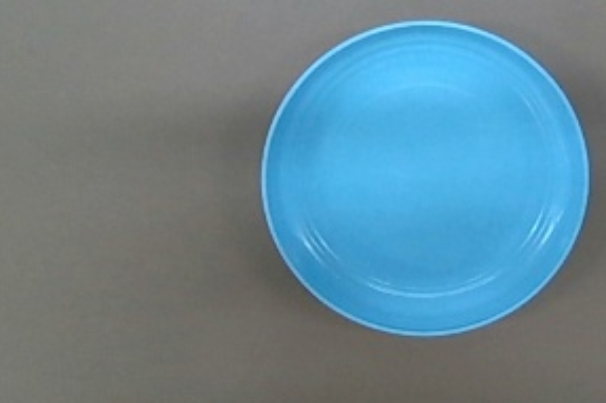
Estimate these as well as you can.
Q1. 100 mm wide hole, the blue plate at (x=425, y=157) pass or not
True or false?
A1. False.

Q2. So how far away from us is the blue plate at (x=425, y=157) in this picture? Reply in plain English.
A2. The estimated depth of the blue plate at (x=425, y=157) from the camera is 511 mm.

